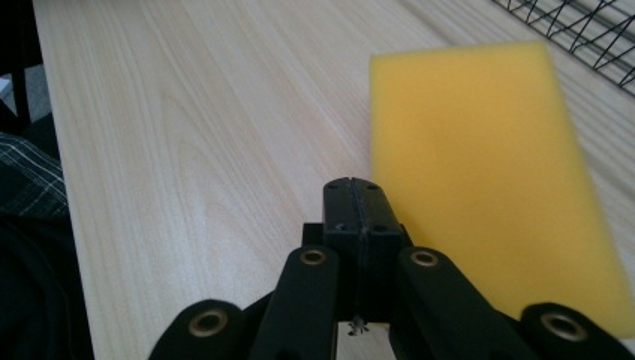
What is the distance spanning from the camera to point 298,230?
0.14 m

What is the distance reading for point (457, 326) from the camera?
51 mm

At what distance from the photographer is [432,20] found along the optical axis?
7.22 inches

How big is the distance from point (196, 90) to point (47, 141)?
15.7 cm

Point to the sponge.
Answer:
(478, 164)

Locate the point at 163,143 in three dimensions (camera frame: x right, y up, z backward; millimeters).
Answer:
(-85, 20, -181)

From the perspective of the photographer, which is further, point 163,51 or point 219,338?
point 163,51

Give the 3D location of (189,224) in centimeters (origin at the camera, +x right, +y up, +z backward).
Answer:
(-6.1, -2.1, -15.6)

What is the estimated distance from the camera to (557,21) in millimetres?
166

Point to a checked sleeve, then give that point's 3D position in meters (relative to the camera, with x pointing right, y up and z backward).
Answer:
(30,180), at (-0.208, -0.001, -0.235)

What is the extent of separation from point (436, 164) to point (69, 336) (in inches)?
9.36

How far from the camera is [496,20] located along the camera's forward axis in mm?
175

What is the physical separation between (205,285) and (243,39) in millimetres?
149

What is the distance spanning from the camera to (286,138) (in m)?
0.17

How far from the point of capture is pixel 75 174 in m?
0.18

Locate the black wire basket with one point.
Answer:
(590, 29)

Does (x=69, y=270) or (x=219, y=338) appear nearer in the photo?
(x=219, y=338)

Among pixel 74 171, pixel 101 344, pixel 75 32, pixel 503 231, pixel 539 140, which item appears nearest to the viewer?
pixel 503 231

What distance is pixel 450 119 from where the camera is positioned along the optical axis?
4.79 inches

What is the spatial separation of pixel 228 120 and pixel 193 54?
0.208 ft
